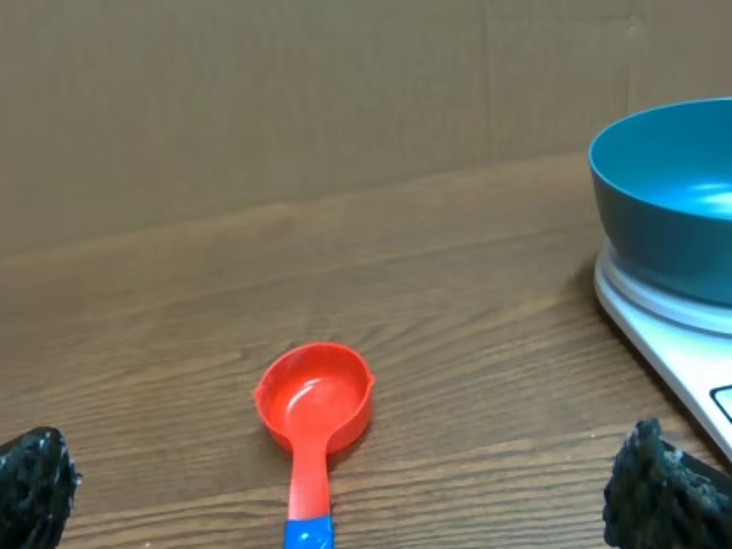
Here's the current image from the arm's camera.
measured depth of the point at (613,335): 353 mm
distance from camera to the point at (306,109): 564 mm
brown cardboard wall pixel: (229,65)
